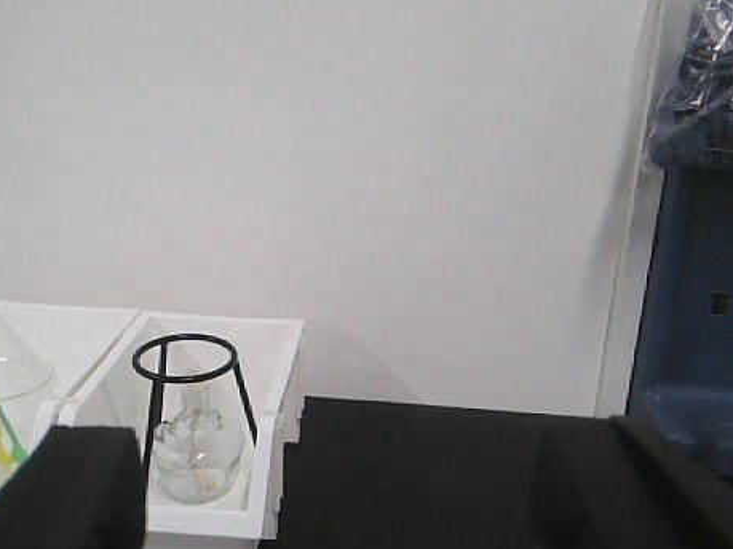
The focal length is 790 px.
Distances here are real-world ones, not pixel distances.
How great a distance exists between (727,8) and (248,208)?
0.434m

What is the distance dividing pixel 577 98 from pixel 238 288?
36.5 centimetres

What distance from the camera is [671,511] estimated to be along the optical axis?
91mm

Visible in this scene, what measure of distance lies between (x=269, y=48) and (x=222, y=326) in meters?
0.257

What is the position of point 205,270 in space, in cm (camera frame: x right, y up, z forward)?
(-16.0, 0.3, 78.6)

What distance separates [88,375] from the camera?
2.043 ft

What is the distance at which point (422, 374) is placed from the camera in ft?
2.648

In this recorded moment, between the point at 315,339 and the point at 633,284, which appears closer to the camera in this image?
the point at 633,284

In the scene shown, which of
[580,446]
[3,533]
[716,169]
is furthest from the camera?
[716,169]

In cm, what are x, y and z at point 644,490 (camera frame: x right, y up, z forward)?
(3.2, -2.5, 9.5)

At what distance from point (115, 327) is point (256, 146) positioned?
0.697 ft

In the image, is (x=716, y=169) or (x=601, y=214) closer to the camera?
(x=716, y=169)

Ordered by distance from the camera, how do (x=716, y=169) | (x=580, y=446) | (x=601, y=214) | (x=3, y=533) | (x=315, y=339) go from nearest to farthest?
1. (x=3, y=533)
2. (x=580, y=446)
3. (x=716, y=169)
4. (x=601, y=214)
5. (x=315, y=339)

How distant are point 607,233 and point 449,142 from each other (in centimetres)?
16.9

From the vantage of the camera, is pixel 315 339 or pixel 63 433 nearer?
pixel 63 433

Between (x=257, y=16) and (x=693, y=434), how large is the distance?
52.1 centimetres

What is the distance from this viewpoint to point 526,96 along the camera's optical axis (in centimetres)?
70.6

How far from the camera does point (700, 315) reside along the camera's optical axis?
73.2 cm

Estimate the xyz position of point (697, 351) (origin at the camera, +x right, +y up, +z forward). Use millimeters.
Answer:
(302, -71, 744)

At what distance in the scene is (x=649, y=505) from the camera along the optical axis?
9.2 cm

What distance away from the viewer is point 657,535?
3.44 inches

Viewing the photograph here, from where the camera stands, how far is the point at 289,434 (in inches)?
28.60

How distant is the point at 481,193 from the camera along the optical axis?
29.09 inches
